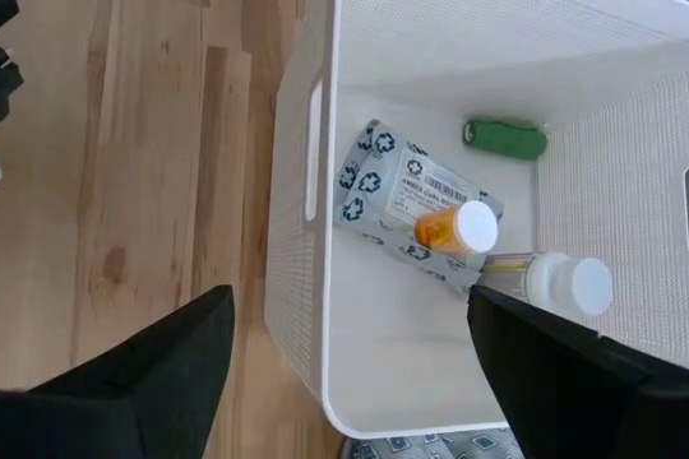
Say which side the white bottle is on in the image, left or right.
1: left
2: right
2

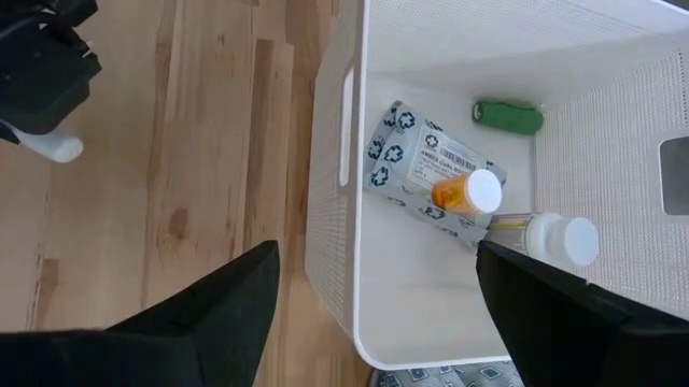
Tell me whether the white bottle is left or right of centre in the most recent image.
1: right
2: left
1

